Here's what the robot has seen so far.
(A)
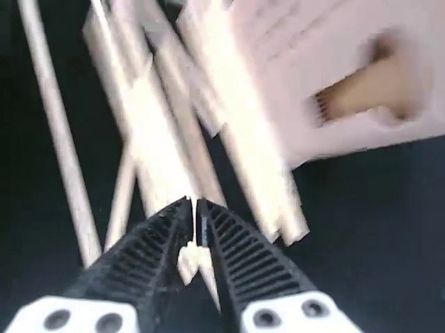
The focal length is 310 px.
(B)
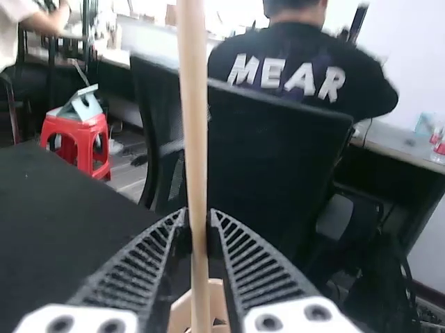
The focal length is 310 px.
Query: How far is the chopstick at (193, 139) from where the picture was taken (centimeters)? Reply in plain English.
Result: The image puts the chopstick at (193, 139) at a depth of 10.6cm.
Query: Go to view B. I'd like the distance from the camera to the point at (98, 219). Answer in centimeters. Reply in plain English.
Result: The image puts the point at (98, 219) at a depth of 44.3cm.
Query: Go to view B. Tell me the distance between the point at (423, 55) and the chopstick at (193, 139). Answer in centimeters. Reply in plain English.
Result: The straight-line distance between the point at (423, 55) and the chopstick at (193, 139) is 149.5cm.
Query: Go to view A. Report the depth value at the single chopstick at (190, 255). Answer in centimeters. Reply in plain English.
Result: The distance between the lens and the single chopstick at (190, 255) is 23.3cm.
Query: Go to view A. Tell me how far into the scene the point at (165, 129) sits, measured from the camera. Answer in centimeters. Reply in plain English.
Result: The camera sees the point at (165, 129) at a depth of 23.8cm.
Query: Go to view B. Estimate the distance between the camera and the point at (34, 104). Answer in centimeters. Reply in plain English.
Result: The point at (34, 104) is at a depth of 149.6cm.
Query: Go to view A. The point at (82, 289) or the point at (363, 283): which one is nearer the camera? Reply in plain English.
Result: Of the point at (82, 289) and the point at (363, 283), nearest the camera position is the point at (82, 289).
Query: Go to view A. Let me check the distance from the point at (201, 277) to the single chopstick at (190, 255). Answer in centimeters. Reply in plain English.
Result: The real-world distance between the point at (201, 277) and the single chopstick at (190, 255) is approximately 1.8cm.
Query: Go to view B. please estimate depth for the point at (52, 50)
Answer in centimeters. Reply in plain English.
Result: The distance between the lens and the point at (52, 50) is 142.0cm.
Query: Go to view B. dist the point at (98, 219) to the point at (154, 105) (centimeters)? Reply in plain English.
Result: In the real scene, the point at (98, 219) and the point at (154, 105) are separated by 28.1cm, point to point.
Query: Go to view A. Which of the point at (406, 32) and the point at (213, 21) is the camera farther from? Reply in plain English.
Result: As for the point at (406, 32) and the point at (213, 21), the farther away is the point at (213, 21).
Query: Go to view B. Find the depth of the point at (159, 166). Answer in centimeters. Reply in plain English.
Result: The point at (159, 166) is at a depth of 70.5cm.
